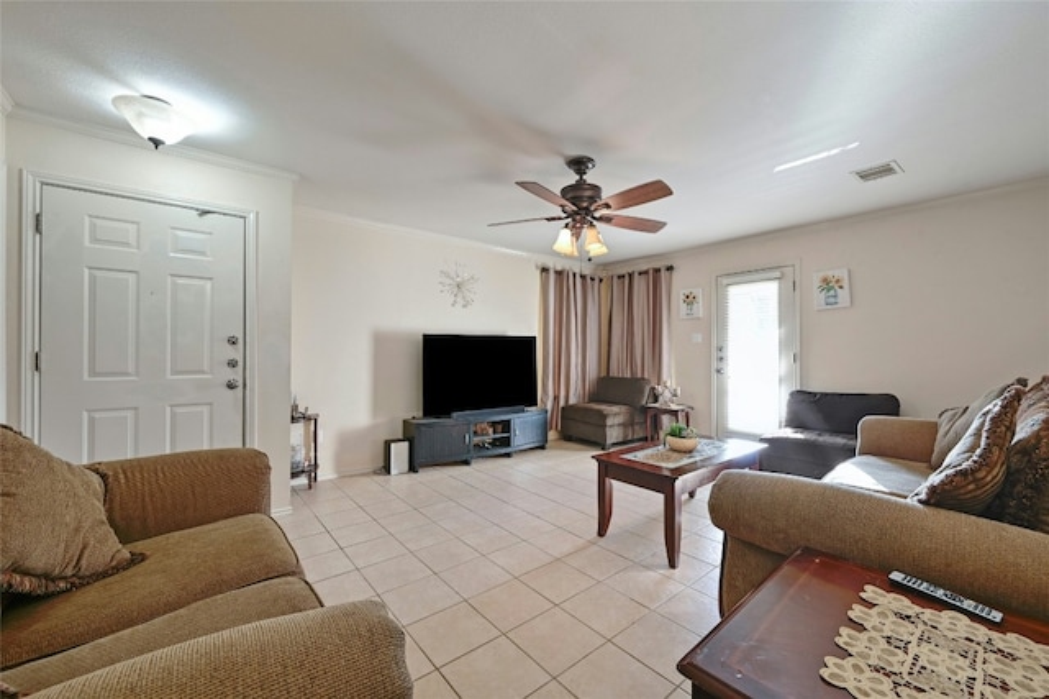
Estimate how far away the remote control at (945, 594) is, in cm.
97.3
